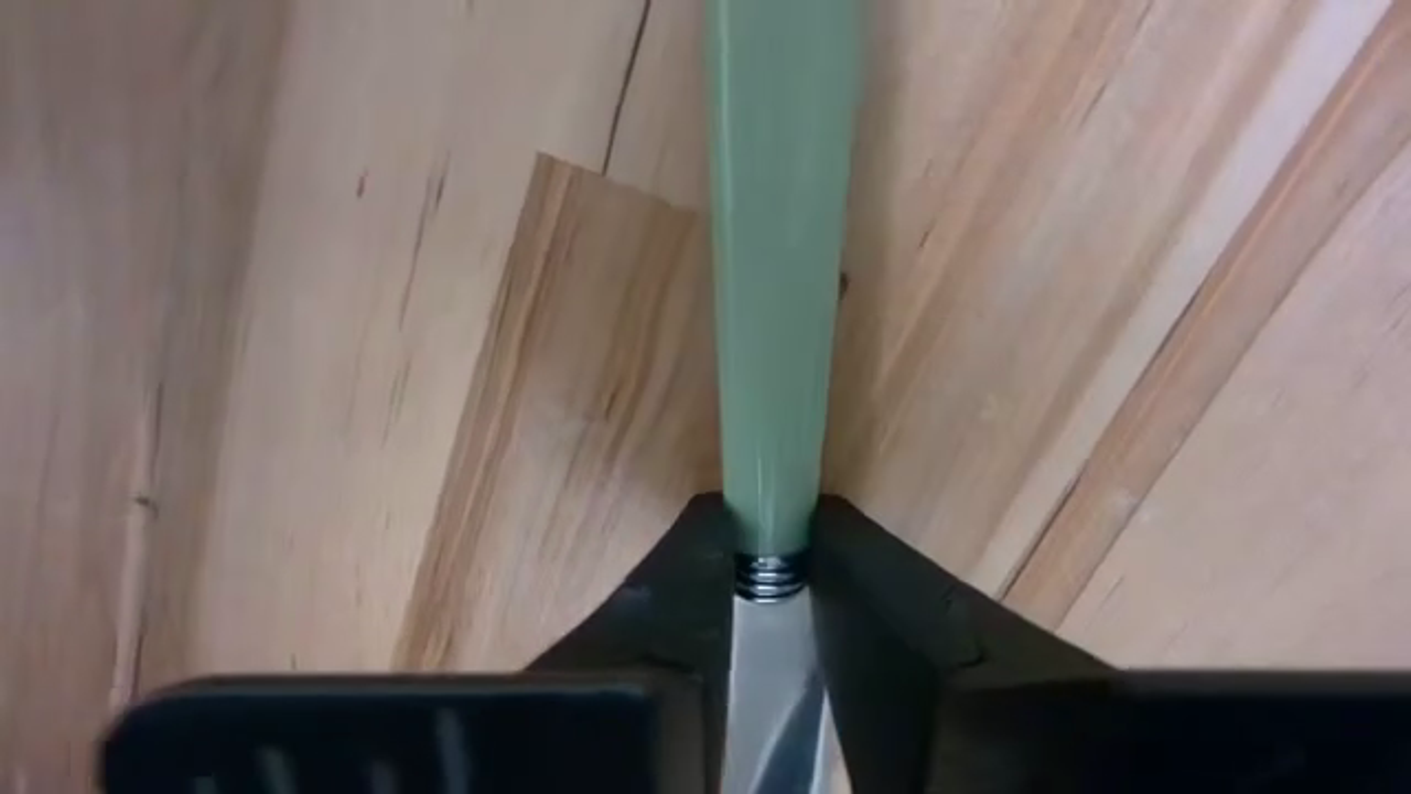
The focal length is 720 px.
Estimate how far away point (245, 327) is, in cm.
8.7
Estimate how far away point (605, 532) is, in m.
0.099
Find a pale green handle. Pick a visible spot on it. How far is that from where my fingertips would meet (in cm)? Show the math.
Where the fingertips would meet: pixel (776, 528), depth ≈ 11.0 cm
Pale green handle: pixel (785, 43), depth ≈ 7.1 cm
Forward = object depth - fingertip depth = 7.1 - 11.0 = -3.9 cm
Right of the fingertips ≈ -0.3 cm
Down from the fingertips ≈ -5.5 cm
Distance = √(forward² + right² + down²) = √((-3.9)² + (-0.3)² + (-5.5)²) = 6.7 cm
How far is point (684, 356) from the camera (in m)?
0.089
